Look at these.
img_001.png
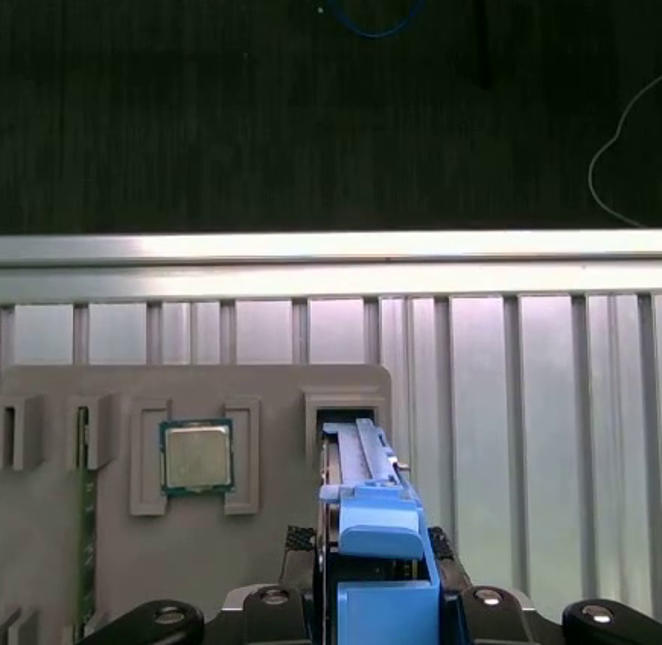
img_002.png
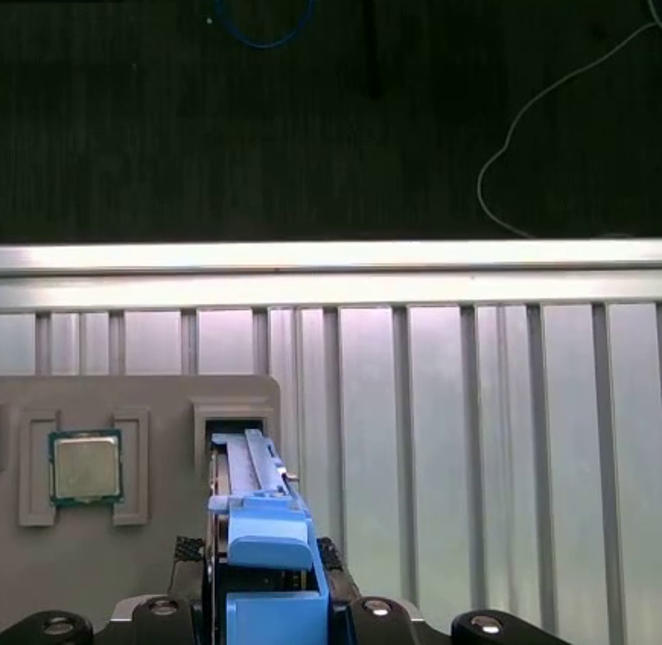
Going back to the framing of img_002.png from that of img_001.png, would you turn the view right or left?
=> right
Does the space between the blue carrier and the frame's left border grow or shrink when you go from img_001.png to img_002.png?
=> shrink
